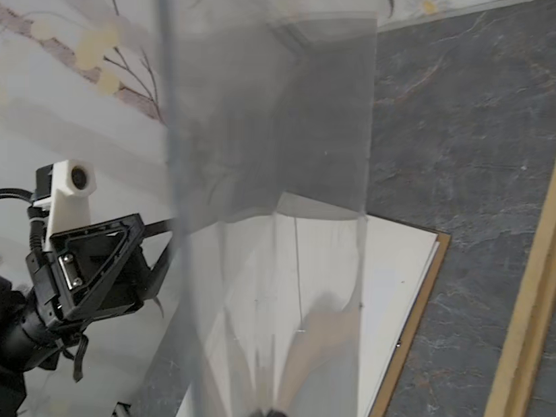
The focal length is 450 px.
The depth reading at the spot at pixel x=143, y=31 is 767 mm.
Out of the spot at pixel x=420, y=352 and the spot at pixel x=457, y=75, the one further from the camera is the spot at pixel x=457, y=75.
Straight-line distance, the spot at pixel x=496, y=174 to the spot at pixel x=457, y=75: 152 mm.
